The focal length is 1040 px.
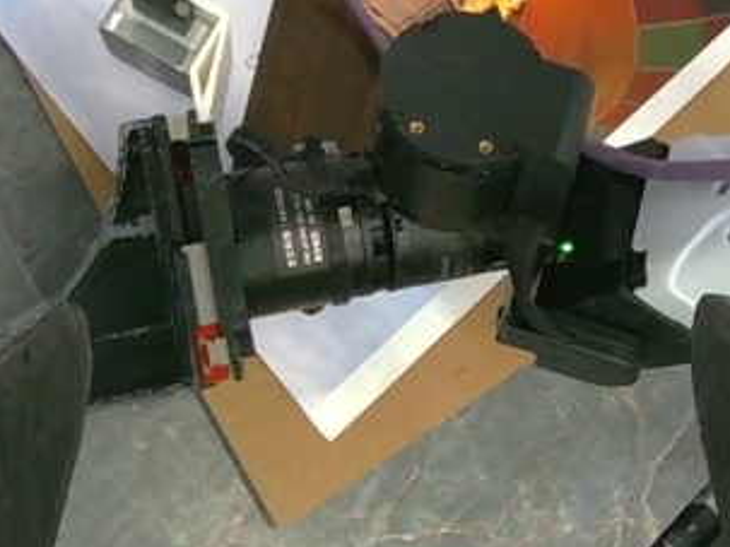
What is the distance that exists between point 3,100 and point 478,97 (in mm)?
233

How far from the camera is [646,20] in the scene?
1.982ft

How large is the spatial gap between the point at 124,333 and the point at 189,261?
0.128ft

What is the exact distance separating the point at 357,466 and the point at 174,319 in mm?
135

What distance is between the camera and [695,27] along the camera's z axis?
616 millimetres

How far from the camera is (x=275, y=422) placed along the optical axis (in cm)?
46.2

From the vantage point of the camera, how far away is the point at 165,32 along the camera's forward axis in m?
0.389

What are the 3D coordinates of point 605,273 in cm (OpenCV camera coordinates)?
(8.2, 0.0, 35.5)

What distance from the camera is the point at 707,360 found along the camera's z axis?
13.9 cm

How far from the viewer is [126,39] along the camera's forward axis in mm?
390

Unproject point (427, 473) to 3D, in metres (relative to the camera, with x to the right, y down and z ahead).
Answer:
(0.029, 0.091, 0.489)

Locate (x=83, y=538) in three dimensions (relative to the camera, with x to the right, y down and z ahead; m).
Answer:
(-0.112, 0.105, 0.427)

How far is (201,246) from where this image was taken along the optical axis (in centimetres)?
36.5

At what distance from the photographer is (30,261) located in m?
0.442

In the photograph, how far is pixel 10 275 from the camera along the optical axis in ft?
1.437

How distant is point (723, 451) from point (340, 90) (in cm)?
40.0
